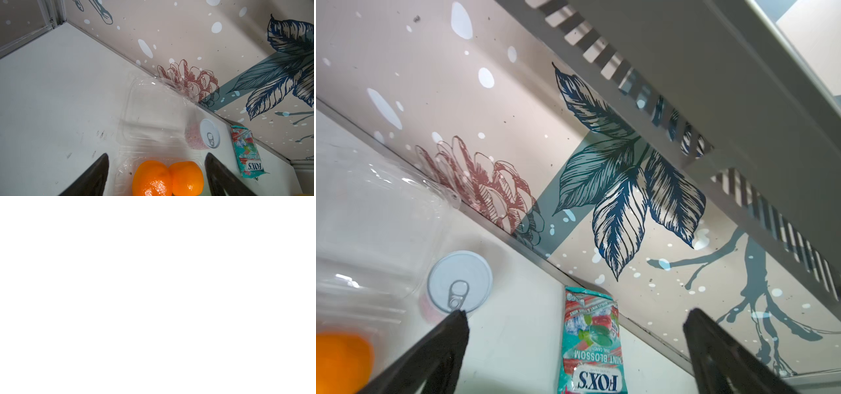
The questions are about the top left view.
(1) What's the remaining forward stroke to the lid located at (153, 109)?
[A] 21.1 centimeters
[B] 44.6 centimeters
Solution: [A]
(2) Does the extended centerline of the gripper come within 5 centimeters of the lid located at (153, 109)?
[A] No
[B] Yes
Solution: [A]
